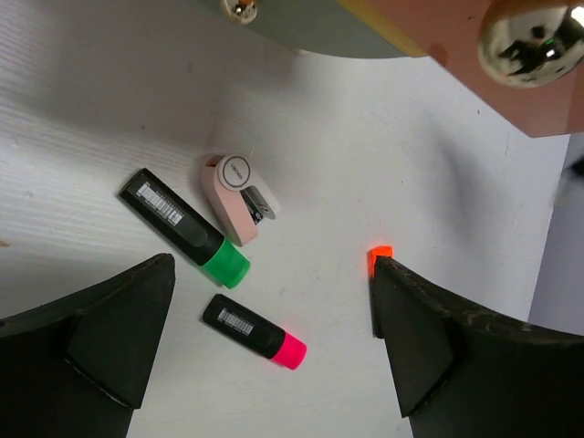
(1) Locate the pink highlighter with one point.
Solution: <253, 331>
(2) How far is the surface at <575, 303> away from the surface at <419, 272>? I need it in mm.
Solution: 484mm
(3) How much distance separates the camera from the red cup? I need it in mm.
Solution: not in the image
